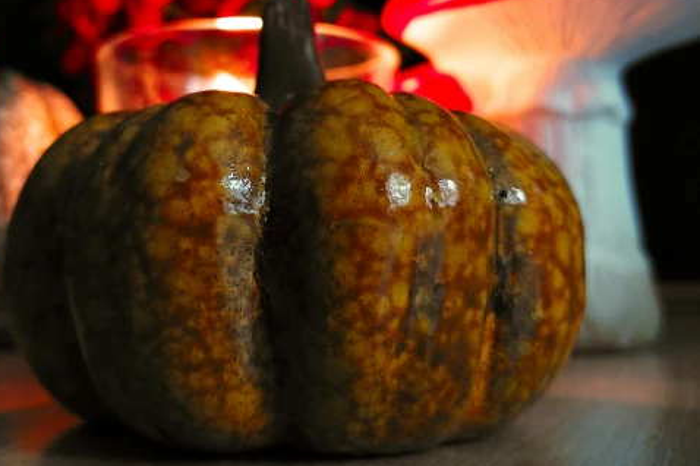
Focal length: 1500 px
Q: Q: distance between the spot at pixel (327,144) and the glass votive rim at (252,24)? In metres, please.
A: Straight line: 0.104m.
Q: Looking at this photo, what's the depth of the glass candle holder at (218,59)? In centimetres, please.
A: Maybe 36.0cm.
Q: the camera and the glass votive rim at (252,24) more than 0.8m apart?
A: nope
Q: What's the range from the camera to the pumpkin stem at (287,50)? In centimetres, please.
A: Maybe 29.2cm.
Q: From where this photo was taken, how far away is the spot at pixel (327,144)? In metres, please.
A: Close to 0.255m.
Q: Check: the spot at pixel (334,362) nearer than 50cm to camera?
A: yep
